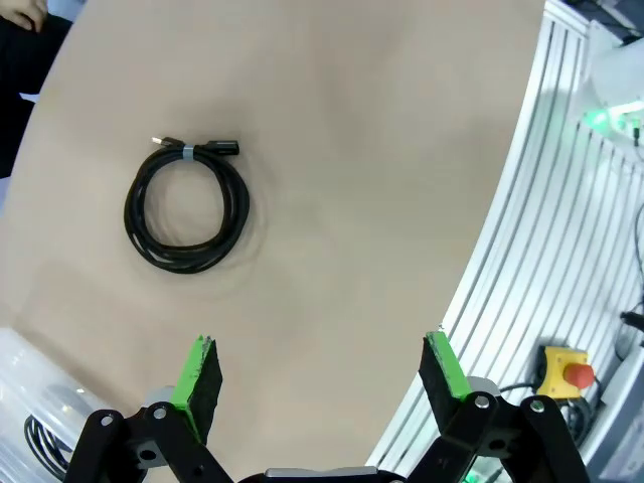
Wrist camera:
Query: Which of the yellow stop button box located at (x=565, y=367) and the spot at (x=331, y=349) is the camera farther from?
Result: Of the yellow stop button box located at (x=565, y=367) and the spot at (x=331, y=349), the one farther from the camera is the yellow stop button box located at (x=565, y=367).
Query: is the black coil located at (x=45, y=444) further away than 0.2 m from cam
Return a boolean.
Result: True
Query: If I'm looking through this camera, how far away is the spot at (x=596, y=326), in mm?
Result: The range from the camera to the spot at (x=596, y=326) is 501 mm.
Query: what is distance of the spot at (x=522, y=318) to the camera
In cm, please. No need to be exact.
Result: The spot at (x=522, y=318) lies at roughly 51 cm from the camera.
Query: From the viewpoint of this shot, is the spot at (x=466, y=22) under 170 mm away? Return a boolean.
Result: False
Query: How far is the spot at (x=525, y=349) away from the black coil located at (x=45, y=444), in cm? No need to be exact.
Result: From the spot at (x=525, y=349) to the black coil located at (x=45, y=444) it is 76 cm.
